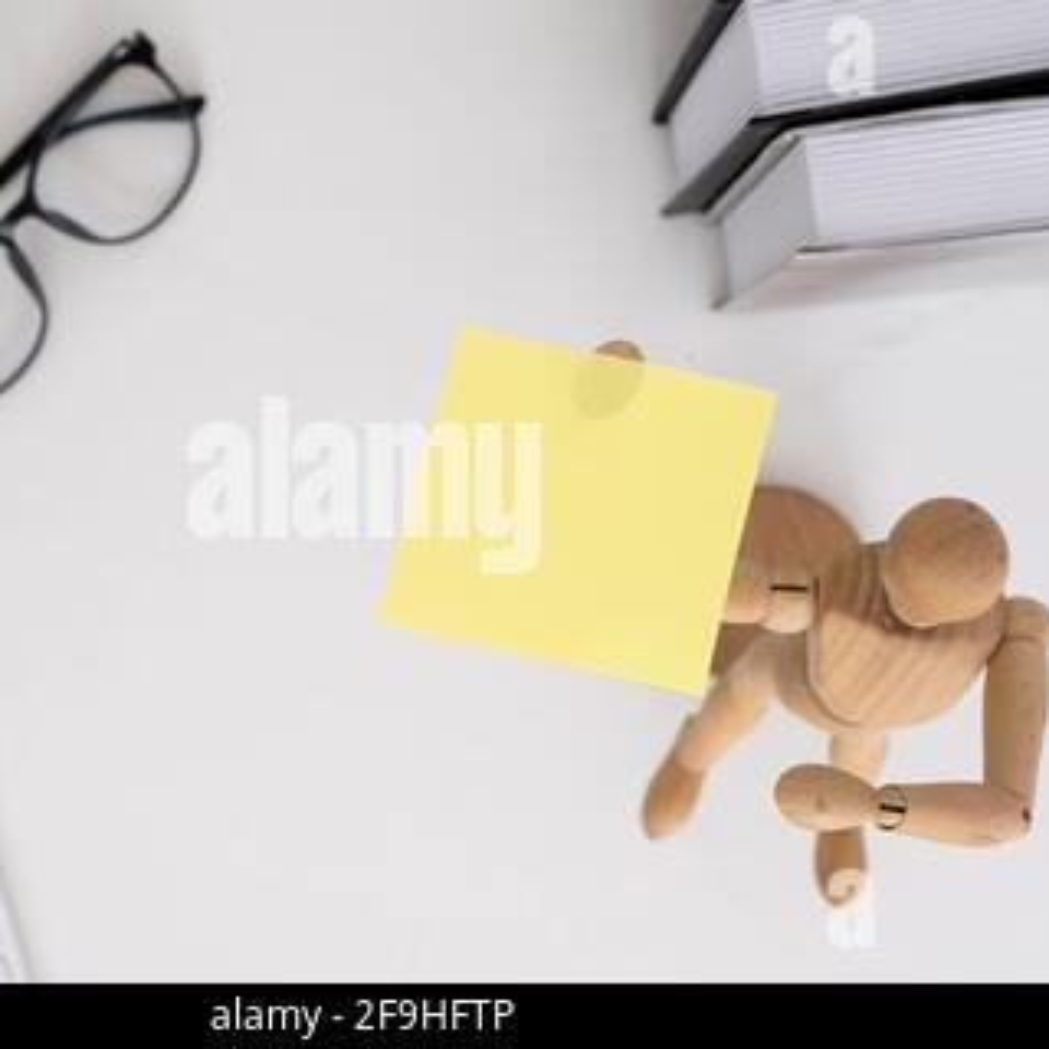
What's the minimum gripper opening that fits around the yellow sticky note seen at (581, 509)? Measure in centimetres. Leave out the unit.
Answer: 8.5
I'm trying to figure out if the black eyeglasses seen at (63, 191) or the yellow sticky note seen at (581, 509) is closer to the camera. Which?
Answer: yellow sticky note
Please report the distance between the lens and the wooden mannequin figure seen at (873, 676). Measure in centimetres. Leave out the unit.
Answer: 49.3
